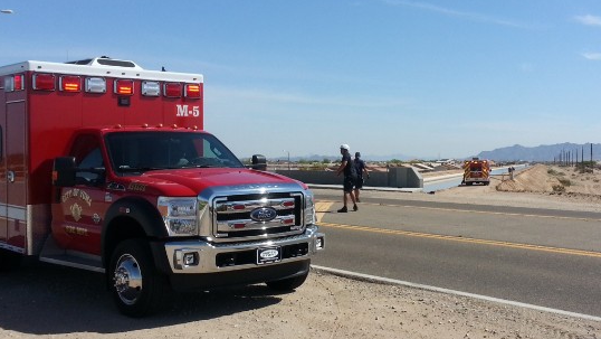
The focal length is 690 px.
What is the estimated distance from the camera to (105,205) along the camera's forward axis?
766 centimetres

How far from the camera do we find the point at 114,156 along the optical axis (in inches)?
317

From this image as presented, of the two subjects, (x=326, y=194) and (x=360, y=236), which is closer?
(x=360, y=236)

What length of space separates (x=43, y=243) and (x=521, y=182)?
160 ft

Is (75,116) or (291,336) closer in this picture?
(291,336)

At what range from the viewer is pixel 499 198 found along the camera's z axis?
2925 cm

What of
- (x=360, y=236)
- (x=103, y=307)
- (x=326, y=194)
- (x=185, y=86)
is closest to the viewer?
(x=103, y=307)

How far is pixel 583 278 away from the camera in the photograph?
9.64 metres

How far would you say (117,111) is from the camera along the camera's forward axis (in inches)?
362

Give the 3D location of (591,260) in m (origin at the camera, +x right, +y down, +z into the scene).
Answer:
(4.62, 1.44, 11.04)

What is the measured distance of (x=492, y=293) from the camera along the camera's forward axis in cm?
863

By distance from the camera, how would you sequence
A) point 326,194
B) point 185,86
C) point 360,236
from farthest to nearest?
1. point 326,194
2. point 360,236
3. point 185,86

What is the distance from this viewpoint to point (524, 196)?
109 ft

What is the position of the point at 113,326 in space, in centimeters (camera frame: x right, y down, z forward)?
(-190, 159, 692)

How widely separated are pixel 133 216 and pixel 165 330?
4.00 feet

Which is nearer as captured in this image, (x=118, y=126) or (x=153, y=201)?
(x=153, y=201)

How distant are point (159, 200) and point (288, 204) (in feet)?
4.66

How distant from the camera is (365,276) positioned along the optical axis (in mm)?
9621

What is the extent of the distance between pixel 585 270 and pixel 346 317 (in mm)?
4674

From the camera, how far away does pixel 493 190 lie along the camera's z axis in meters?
41.1

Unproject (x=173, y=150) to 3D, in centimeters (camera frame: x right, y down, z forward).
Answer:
(-160, -24, 863)

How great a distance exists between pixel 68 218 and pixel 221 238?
2492 millimetres

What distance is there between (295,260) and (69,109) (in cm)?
364
